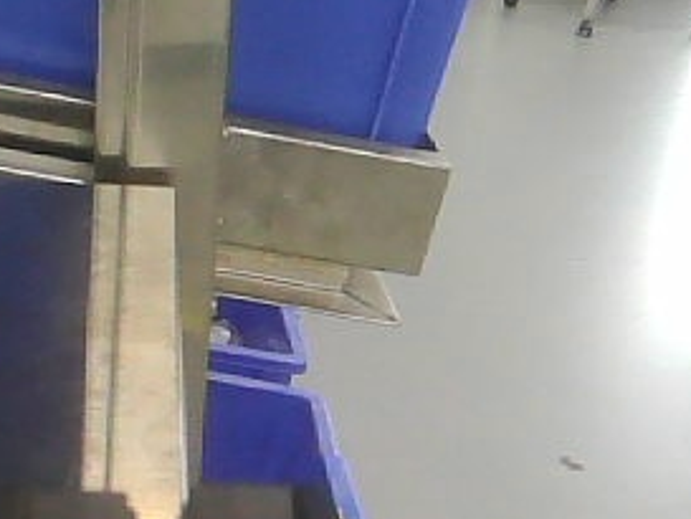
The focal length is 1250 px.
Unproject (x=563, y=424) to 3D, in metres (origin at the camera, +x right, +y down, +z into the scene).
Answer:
(0.318, 0.245, 1.946)

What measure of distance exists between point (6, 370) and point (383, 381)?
62.86 inches

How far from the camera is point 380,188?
67.9cm

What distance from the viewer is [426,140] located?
711 millimetres

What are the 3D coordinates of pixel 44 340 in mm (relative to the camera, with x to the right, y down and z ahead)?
(-109, 30, 446)

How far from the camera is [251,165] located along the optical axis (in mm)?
664

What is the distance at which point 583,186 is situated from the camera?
9.551 ft

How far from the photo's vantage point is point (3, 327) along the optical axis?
0.450m

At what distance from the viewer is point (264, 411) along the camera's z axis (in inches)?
48.54

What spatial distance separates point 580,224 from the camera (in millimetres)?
2687

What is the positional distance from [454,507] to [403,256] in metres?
1.070

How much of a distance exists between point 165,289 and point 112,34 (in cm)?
15.7

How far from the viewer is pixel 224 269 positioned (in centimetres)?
70.2

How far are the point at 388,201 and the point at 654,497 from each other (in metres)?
1.236

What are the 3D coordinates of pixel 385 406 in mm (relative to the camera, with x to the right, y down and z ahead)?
(59, 222, 1930)

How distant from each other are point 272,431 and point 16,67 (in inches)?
25.75

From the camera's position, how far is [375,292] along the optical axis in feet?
2.359
